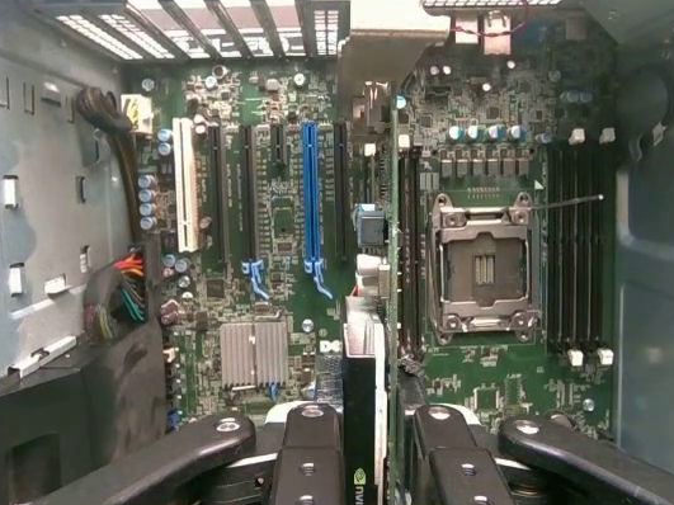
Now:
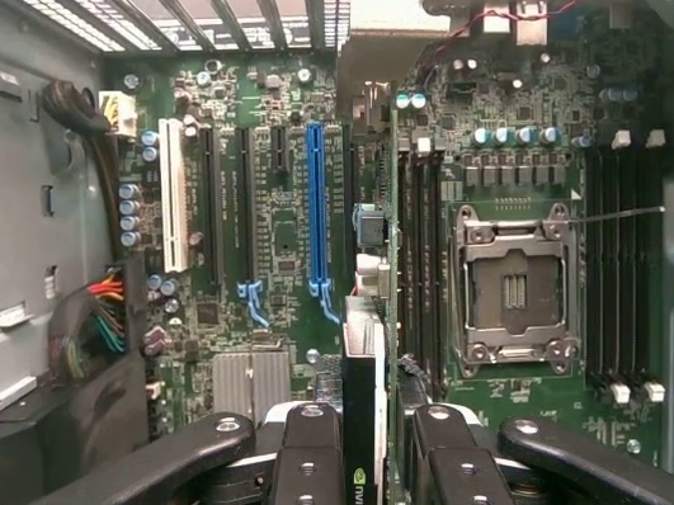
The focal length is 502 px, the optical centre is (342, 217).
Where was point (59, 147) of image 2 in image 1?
[89, 144]
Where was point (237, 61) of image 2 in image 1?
[241, 67]
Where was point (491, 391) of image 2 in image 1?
[464, 357]
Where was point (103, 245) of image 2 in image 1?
[125, 228]
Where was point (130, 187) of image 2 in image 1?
[147, 177]
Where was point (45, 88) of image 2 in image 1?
[78, 93]
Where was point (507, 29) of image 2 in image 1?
[475, 41]
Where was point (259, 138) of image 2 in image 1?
[260, 135]
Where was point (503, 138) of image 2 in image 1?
[474, 135]
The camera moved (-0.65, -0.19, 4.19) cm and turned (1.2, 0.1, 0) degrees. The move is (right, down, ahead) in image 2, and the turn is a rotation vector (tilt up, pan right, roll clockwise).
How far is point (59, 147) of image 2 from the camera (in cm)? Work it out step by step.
Match in image 1: (89, 144)
Lens distortion: small
With the camera's turn undone = (89, 144) rotated by (-1.2, -0.1, 0) degrees = (89, 155)
Disparity in x = 89 - 59 = 30 px
Pixels from centre = 89 - 342 = -253 px
Depth = (focal length * move right - pixels from centre * move ahead) / disparity = (502 * (-0.65) - (-253) * 4.19) / 30 = (-326.3 - (-1060.07)) / 30 = 733.77 / 30 = 24.5 cm
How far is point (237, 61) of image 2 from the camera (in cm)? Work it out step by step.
Match in image 1: (241, 67)
Lens distortion: small
With the camera's turn undone = (241, 67) rotated by (-1.2, -0.1, 0) degrees = (241, 78)
Disparity in y = 78 - 61 = 17 px
Pixels from centre = 78 - 217 = -139 px
Depth = (focal length * move down - pixels from centre * move ahead) / disparity = (502 * (-0.19) - (-139) * 4.19) / 17 = (-95.38 - (-582.41)) / 17 = 487.03 / 17 = 28.6 cm
